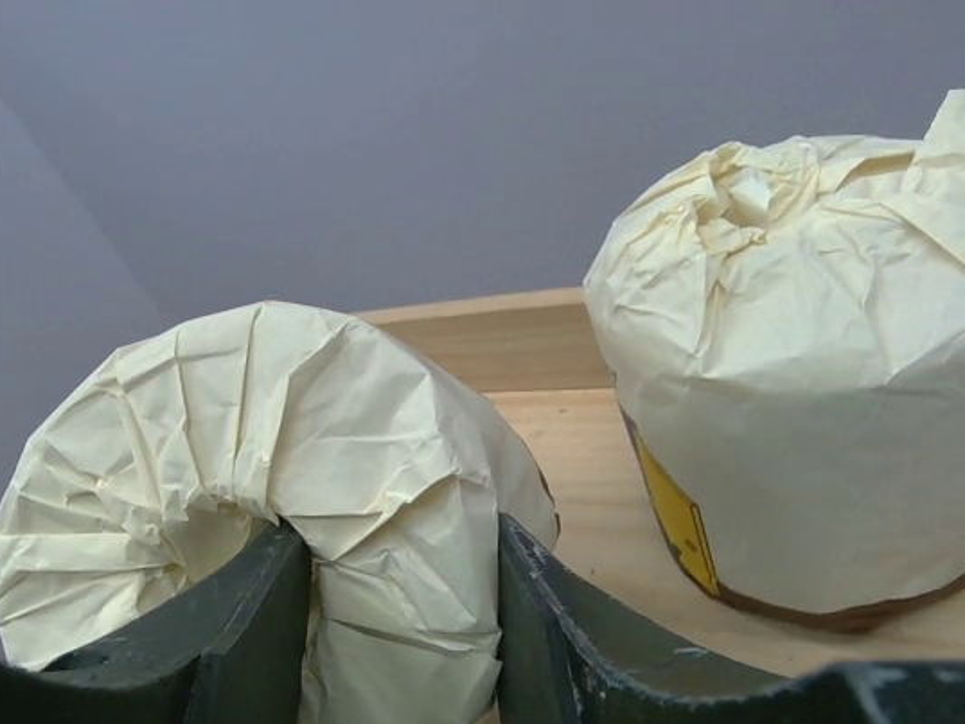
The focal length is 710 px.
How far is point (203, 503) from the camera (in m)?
0.132
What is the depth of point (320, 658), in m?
0.126
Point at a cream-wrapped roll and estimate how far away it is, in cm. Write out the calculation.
Pixel: (232, 423)
Edge pixels: (66, 399), (488, 703)
Size in the image = √((488 - 66)² + (703 - 399)²) = 520 px
Physical size ≈ 10.1 cm
Depth = focal length × physical size / size in the image = 710 × 10.1 / 520 = 13.8 cm
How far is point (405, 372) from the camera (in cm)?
13.3
